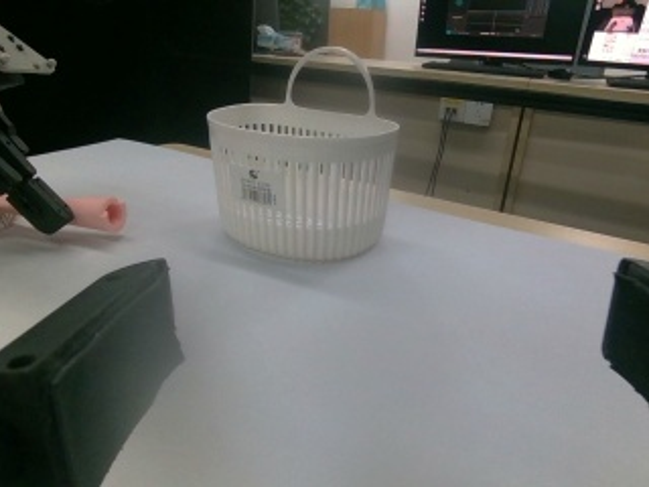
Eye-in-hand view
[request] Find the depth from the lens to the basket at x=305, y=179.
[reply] ~316 millimetres
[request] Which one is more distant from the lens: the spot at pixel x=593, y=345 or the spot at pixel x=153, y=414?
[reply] the spot at pixel x=593, y=345
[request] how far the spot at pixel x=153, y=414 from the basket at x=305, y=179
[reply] ~177 millimetres
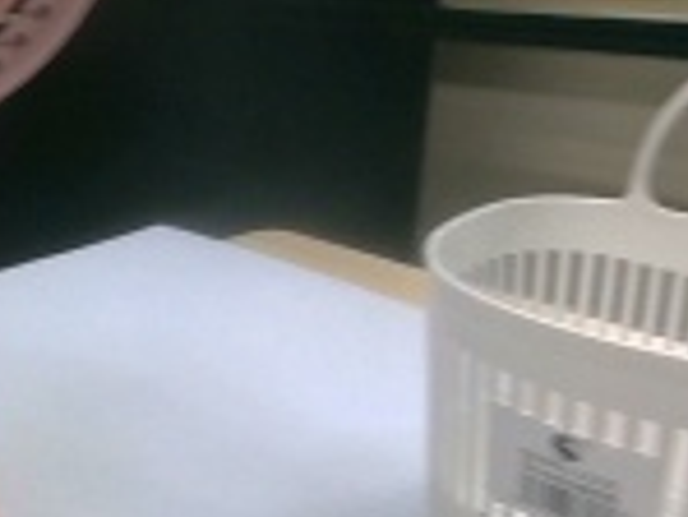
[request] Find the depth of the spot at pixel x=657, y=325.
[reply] ~356 millimetres
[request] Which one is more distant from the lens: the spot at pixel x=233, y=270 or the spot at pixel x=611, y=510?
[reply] the spot at pixel x=233, y=270
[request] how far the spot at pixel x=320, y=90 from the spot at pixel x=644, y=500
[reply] ~1227 millimetres
